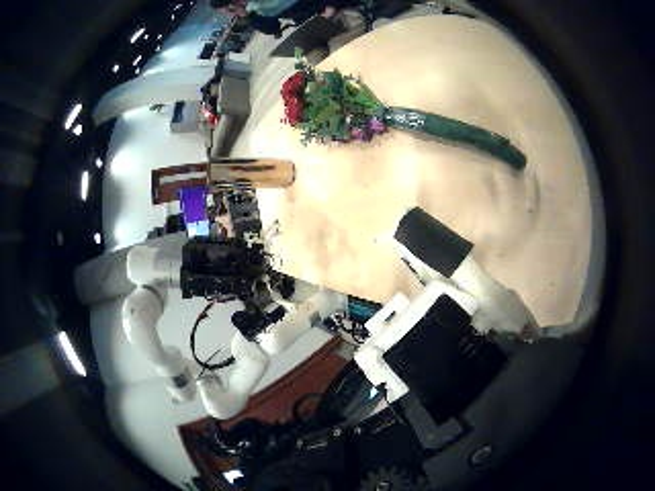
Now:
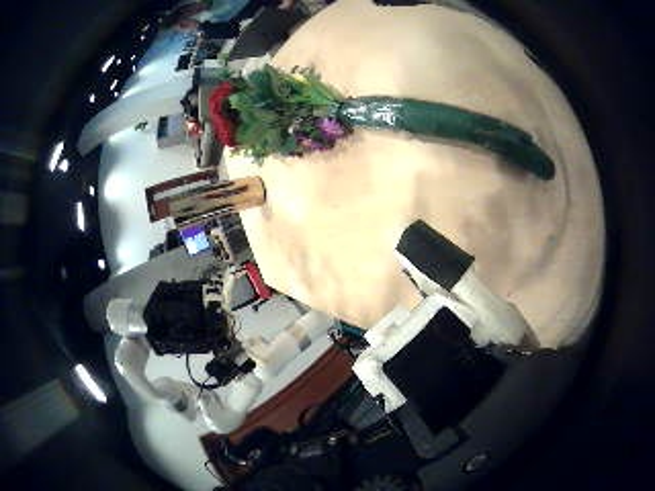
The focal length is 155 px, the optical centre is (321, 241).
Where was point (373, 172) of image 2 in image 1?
[401, 162]
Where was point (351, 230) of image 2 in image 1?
[377, 207]
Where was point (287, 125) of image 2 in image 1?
[345, 115]
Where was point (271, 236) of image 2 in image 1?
[291, 217]
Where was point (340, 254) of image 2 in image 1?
[364, 229]
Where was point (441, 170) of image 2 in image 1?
[450, 167]
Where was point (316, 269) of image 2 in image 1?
[336, 245]
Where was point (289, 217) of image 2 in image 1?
[317, 198]
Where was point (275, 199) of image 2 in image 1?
[303, 181]
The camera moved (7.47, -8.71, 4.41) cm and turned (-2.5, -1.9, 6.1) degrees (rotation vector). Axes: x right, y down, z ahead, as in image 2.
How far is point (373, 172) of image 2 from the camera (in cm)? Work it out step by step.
Match in image 1: (401, 162)
Lens distortion: too large to triangulate
Depth ≈ 22.1 cm
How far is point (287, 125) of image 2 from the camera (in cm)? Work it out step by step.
Match in image 1: (345, 115)
Lens distortion: too large to triangulate
Depth ≈ 18.9 cm
